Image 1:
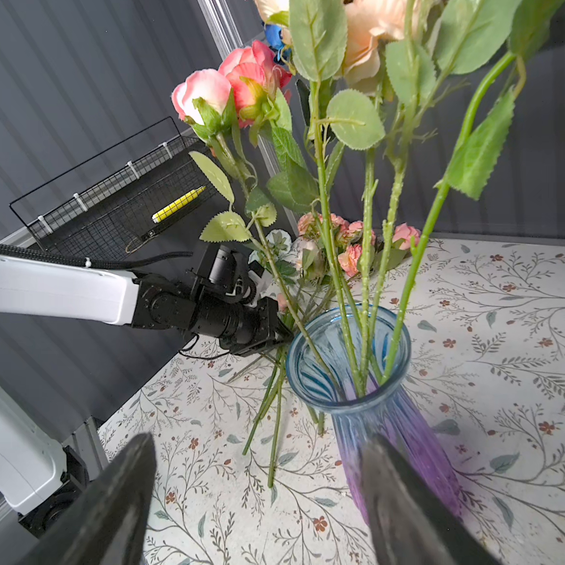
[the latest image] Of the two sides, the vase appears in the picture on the right.
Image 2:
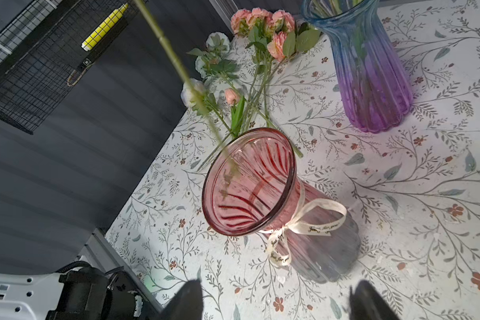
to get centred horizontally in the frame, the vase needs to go left.
